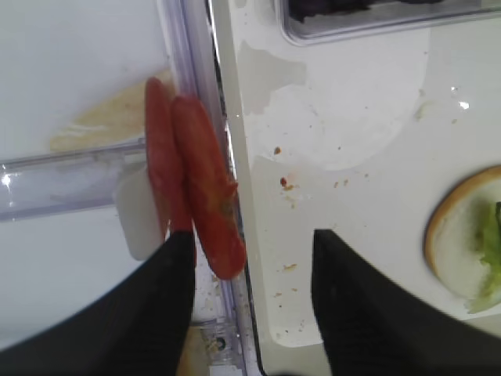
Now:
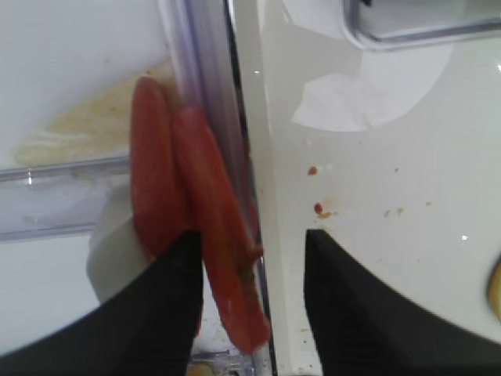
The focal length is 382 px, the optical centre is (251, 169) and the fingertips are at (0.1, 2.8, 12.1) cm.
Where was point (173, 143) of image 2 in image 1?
[173, 123]
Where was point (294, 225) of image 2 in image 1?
[265, 195]
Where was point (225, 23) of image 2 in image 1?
[210, 36]
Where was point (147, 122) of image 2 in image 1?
[157, 104]
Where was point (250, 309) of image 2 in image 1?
[232, 235]
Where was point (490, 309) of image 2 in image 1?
[428, 265]
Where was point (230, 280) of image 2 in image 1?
[214, 219]
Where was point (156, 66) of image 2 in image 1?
[159, 72]
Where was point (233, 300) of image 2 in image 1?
[217, 235]
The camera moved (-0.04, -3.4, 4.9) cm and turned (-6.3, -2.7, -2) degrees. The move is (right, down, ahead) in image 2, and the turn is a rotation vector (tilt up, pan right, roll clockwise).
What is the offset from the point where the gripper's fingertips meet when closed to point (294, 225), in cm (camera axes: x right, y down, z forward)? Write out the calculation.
Match in image 1: (265, 195)
Lens distortion: small
Without the rotation = (265, 195) rotated by (6.3, 2.7, 2) degrees = (283, 154)
Parallax in y = 154 − 225 = -71 px
Pixels from centre = 154 − 169 = -15 px
Depth = (focal length × move down − pixels from centre × move ahead) / parallax = (382 × (-3.4) − (-15) × 4.9) / (-71) = (-1298.8 − (-73.5)) / (-71) = -1225.3 / (-71) = 17.3 cm
Right of the camera = (x − centre x) × depth / focal length = (294 − 251) × 17.3 / 382 = 1.9 cm
Down from the camera = (y − centre y) × depth / focal length = (225 − 169) × 17.3 / 382 = 2.5 cm
Offset = (right, down, depth) − fingertips = (1.9, 2.5, 17.3) − (0.1, 2.8, 12.1) = (1.8, -0.3, 5.2) cm
Would the fingertips close on that exact spot? no
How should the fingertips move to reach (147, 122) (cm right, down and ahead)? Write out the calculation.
Match in image 1: (157, 104)
Lens distortion: small
Without the rotation = (157, 104) rotated by (6.3, 2.7, 2) degrees = (177, 58)
Parallax in y = 58 − 122 = -64 px
Pixels from centre = 58 − 169 = -111 px
Depth = (focal length × move down − pixels from centre × move ahead) / parallax = (382 × (-3.4) − (-111) × 4.9) / (-64) = (-1298.8 − (-543.9)) / (-64) = -754.9 / (-64) = 11.8 cm
Right of the camera = (x − centre x) × depth / focal length = (147 − 251) × 11.8 / 382 = -3.2 cm
Down from the camera = (y − centre y) × depth / focal length = (122 − 169) × 11.8 / 382 = -1.5 cm
Offset = (right, down, depth) − fingertips = (-3.2, -1.5, 11.8) − (0.1, 2.8, 12.1) = (-3.3, -4.3, -0.3) cm
Would the fingertips close on that exact spot? no
